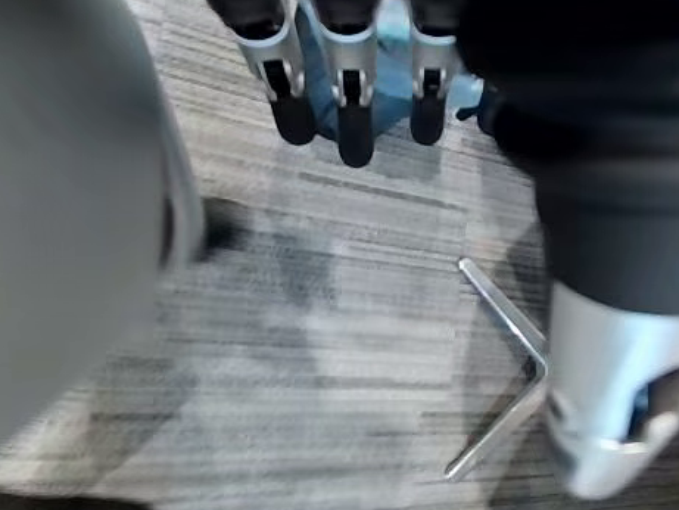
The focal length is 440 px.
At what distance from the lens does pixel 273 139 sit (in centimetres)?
59.4

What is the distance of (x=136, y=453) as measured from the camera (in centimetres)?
53.4

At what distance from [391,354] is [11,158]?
1.744 feet

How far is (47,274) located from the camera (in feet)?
0.604

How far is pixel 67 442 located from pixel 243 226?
28.8 cm

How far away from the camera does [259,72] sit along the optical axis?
0.473 ft

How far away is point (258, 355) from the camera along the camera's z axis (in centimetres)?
57.5

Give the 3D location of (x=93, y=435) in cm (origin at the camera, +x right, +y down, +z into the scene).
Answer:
(-25.7, 19.0, 52.4)

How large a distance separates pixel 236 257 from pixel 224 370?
0.136 meters

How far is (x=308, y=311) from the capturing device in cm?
59.6

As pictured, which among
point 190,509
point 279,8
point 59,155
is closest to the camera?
point 279,8

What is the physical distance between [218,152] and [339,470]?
17.09 inches

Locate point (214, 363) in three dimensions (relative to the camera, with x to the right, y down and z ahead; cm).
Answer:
(-14.5, 12.7, 56.0)

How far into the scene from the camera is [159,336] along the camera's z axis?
21.48 inches

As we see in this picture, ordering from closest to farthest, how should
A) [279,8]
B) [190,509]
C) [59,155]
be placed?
[279,8] < [59,155] < [190,509]

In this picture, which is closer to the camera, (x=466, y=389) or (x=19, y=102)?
(x=19, y=102)

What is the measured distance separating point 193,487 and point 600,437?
53.3cm

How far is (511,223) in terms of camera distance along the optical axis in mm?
704

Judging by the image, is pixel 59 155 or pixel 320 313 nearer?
pixel 59 155

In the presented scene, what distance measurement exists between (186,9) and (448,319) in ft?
1.767

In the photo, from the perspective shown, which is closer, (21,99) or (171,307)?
(21,99)

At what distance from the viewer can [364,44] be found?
0.429ft

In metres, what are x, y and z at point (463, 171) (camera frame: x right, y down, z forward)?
(0.197, -0.132, 0.682)
